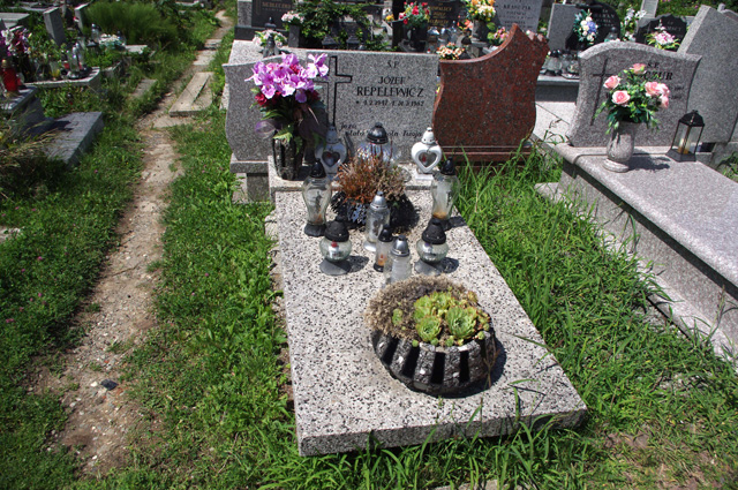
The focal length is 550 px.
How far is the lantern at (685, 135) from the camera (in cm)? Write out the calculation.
Opposite edges: (696, 110), (679, 161)
True size ≈ 33.5 cm
Size in pixels = √((696 - 679)² + (161 - 110)²) = 54 px
Depth = focal length × true size / size in pixels = 550 × 33.5 / 54 = 341.2 cm
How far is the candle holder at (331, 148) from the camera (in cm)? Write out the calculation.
Opposite edges: (330, 125), (332, 177)
True size ≈ 28.5 cm
Size in pixels = √((332 - 330)² + (177 - 125)²) = 52 px
Depth = focal length × true size / size in pixels = 550 × 28.5 / 52 = 301.4 cm
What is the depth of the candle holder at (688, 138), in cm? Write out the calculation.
Opposite edges: (696, 110), (679, 161)
True size ≈ 33.5 cm
Size in pixels = √((696 - 679)² + (161 - 110)²) = 54 px
Depth = focal length × true size / size in pixels = 550 × 33.5 / 54 = 341.2 cm
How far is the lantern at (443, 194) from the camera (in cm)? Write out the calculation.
Opposite edges: (450, 158), (438, 219)
True size ≈ 28.1 cm
Size in pixels = √((450 - 438)² + (219 - 158)²) = 62 px
Depth = focal length × true size / size in pixels = 550 × 28.1 / 62 = 249.3 cm
